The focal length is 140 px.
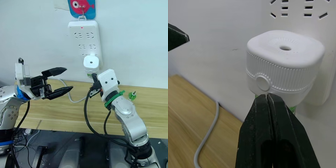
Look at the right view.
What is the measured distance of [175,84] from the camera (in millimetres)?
523

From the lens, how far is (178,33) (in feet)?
0.483

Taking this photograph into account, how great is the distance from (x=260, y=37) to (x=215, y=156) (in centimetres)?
28.1

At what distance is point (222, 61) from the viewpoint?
12.65 inches

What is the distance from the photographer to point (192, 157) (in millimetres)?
299

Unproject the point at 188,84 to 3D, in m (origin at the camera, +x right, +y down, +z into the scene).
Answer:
(-0.245, 0.004, 0.525)

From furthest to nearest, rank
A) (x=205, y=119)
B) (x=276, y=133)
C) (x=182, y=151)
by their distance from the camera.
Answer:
(x=205, y=119) → (x=182, y=151) → (x=276, y=133)

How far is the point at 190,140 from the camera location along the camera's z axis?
0.331 m

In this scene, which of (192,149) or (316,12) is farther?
(192,149)

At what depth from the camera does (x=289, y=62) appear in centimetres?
9.6

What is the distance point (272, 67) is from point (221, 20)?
0.682ft

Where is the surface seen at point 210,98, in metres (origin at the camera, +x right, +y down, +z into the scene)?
(-0.138, 0.050, 0.458)

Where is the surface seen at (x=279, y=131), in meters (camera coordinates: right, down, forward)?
(0.012, 0.021, 0.060)

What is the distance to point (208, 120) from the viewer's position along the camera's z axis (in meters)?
0.382

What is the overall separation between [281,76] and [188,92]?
1.499 ft

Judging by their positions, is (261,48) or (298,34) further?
(298,34)

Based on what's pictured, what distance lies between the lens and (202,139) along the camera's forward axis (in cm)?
33.5

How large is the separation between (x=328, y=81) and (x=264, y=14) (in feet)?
0.353

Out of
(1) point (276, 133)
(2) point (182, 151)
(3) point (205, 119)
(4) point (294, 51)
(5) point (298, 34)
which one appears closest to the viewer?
(1) point (276, 133)

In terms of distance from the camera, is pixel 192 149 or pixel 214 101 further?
pixel 214 101

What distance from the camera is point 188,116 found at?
394mm

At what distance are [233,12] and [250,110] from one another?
210 millimetres
